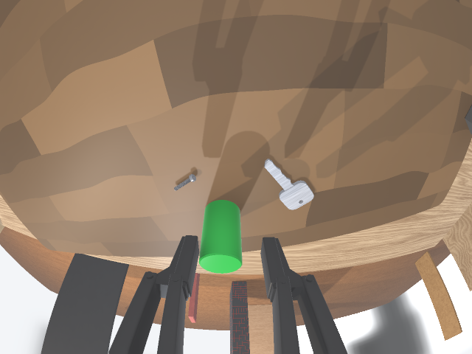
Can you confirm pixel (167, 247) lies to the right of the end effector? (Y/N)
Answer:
N
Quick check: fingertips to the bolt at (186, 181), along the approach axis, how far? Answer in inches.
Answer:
1.2 in
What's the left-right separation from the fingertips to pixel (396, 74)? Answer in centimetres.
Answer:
Right: 11.6 cm
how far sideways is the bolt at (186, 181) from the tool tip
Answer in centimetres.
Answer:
Left: 3.2 cm
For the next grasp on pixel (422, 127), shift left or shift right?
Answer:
Right
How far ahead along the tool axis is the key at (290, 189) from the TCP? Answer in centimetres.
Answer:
3.3 cm
